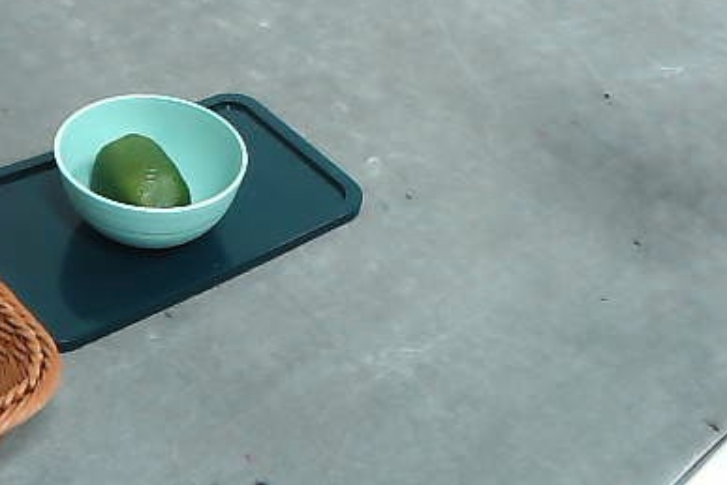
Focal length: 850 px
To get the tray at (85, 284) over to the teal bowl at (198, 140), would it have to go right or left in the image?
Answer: right
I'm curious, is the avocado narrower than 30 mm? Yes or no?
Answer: no
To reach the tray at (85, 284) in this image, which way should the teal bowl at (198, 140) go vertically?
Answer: down
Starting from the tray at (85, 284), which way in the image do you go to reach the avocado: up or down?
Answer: up
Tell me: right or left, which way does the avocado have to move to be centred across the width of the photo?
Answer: right
